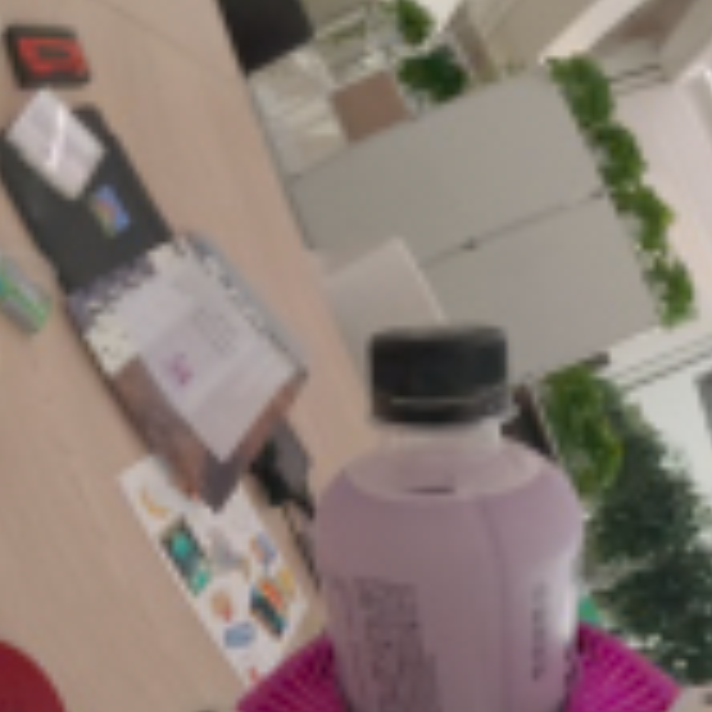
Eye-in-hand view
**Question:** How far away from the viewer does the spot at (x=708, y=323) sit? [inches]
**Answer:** 218

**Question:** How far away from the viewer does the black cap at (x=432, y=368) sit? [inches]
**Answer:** 4

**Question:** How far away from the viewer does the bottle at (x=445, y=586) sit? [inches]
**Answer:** 3

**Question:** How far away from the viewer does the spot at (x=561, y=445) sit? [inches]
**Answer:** 119

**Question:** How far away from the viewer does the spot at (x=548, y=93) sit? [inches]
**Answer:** 104

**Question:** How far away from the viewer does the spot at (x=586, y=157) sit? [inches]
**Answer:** 103

